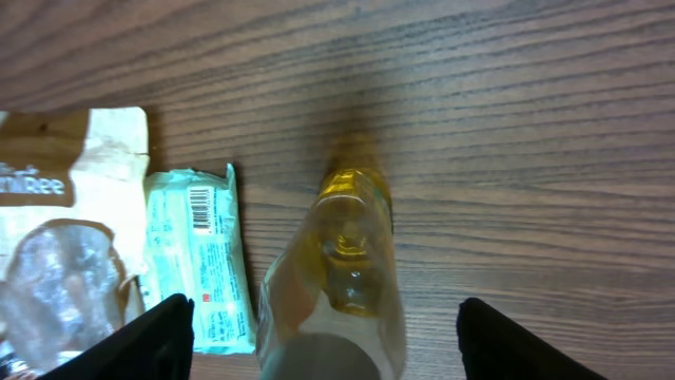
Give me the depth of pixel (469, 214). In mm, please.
I'd say 210 mm.
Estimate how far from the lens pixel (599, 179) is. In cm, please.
Depth: 19.6 cm.
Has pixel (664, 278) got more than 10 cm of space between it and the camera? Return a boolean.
true
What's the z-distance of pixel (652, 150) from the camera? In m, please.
That's 0.189 m.
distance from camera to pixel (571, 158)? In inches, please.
Roughly 7.7 in from the viewpoint.
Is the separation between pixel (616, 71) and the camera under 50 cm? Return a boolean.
true
